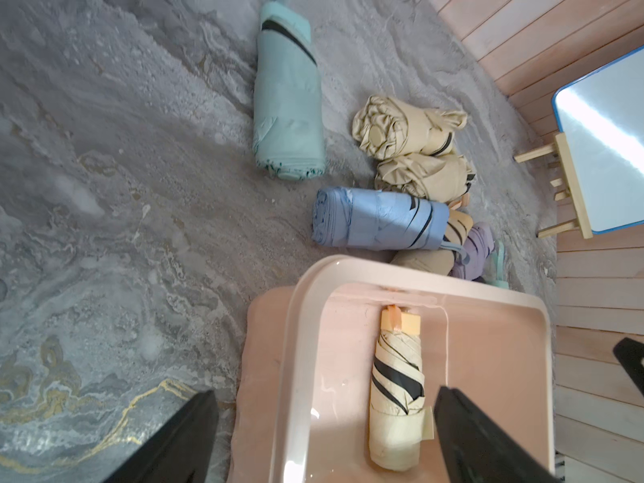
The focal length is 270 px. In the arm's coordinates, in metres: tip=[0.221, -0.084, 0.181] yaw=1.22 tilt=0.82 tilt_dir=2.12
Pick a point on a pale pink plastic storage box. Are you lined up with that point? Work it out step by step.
Pale pink plastic storage box: at (300, 438)
Going straight down, the gripper lands at: (293, 380)
Gap right in the picture ≈ 0.003 m
Gap up in the picture ≈ -0.023 m
Picture right, in the arm's axes = (cos(yaw), sin(yaw)) = (cos(1.22), sin(1.22)) = (0.344, 0.939)
Picture up, in the arm's axes = (-sin(yaw), cos(yaw)) = (-0.939, 0.344)
Move = gap right * picture right + gap up * picture up = 0.003 * (0.344, 0.939) + (-0.023) * (-0.939, 0.344) = (0.023, -0.005) m
Target = tip + move = (0.221, -0.084) + (0.023, -0.005) = (0.244, -0.089) m
Length of the move = sqrt(0.023^2 + (-0.005)^2) = 0.024 m
Lined up (within 0.02 m)? 0.024 >= 0.02, so no
